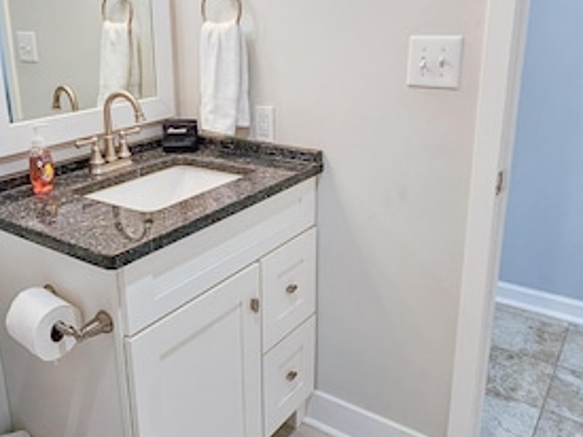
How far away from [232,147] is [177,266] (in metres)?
0.69

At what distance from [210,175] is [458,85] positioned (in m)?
0.75

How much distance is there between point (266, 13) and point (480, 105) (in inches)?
26.5

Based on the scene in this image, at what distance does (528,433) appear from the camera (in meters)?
1.95

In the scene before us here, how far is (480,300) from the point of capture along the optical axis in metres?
1.51

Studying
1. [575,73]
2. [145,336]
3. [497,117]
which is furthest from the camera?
[575,73]

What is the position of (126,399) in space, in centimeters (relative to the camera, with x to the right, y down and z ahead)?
(-36, 38, 114)

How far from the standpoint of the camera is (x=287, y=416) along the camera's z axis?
1784mm

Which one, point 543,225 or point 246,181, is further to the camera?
point 543,225

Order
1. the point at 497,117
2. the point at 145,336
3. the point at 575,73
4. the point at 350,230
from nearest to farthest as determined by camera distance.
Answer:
the point at 145,336 → the point at 497,117 → the point at 350,230 → the point at 575,73

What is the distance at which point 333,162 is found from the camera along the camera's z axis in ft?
5.29

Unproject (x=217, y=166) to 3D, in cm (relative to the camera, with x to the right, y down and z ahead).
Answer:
(-24, -17, 165)

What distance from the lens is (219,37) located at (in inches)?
61.6

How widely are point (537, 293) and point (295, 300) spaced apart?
58.5 inches

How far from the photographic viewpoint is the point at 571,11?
2202 mm

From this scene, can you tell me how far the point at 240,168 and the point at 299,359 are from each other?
0.64m

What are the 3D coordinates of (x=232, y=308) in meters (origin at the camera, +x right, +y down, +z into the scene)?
(-0.16, 0.22, 1.37)

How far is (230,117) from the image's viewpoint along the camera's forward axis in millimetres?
1636

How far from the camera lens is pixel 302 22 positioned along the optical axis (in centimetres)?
151

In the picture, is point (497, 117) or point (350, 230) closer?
point (497, 117)

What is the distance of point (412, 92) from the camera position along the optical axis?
143 centimetres

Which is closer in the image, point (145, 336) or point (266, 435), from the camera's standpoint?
point (145, 336)

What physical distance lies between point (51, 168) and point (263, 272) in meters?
0.65
